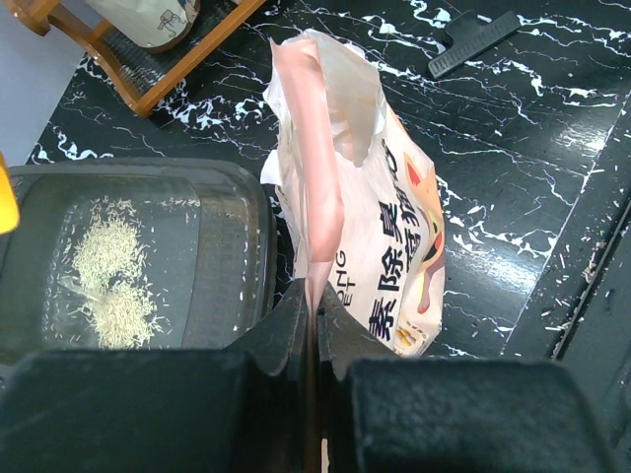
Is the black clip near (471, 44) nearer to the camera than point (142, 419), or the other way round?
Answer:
Point (142, 419)
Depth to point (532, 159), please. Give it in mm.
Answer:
About 373 millimeters
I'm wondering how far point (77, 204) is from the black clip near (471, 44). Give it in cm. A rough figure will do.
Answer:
About 53 centimeters
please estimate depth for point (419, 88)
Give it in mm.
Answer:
About 421 millimeters
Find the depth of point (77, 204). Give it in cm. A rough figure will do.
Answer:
About 52 centimeters
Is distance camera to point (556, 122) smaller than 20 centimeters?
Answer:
No
